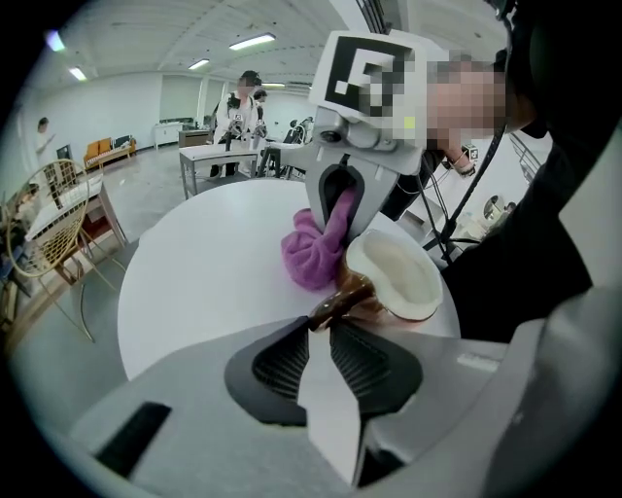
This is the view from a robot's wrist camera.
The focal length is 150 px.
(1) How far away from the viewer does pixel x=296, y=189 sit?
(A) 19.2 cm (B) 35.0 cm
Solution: (B) 35.0 cm
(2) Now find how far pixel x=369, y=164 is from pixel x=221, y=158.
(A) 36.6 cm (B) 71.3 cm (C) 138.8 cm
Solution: (C) 138.8 cm
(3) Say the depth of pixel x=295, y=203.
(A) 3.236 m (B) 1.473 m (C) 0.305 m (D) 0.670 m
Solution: (C) 0.305 m
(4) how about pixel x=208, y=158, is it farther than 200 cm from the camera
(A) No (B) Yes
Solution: (A) No
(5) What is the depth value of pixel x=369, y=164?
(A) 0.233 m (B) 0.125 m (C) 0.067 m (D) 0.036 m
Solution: (B) 0.125 m
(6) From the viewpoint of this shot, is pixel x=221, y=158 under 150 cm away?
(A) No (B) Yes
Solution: (B) Yes
